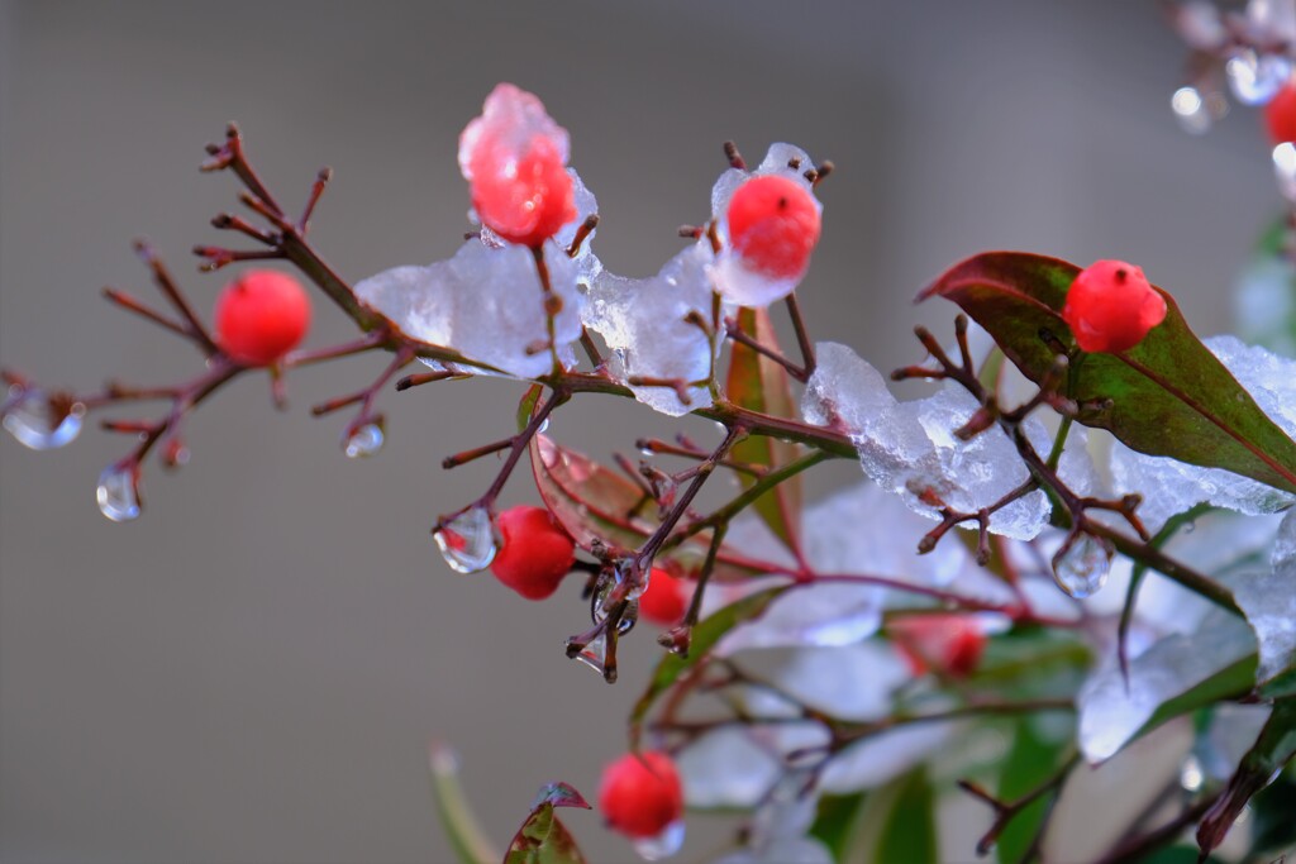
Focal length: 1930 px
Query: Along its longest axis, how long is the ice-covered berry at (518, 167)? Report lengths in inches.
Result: 0.4 in
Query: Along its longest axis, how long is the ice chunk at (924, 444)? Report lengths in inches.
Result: 0.8 in
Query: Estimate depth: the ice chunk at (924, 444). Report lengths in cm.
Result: 14.1 cm
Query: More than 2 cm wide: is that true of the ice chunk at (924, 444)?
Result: no
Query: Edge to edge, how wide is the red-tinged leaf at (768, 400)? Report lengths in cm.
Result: 0.6 cm
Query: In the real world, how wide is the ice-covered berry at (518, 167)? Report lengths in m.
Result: 0.007 m
